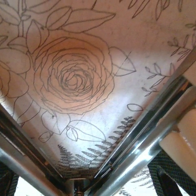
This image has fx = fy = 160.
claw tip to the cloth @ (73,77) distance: 1.9 in
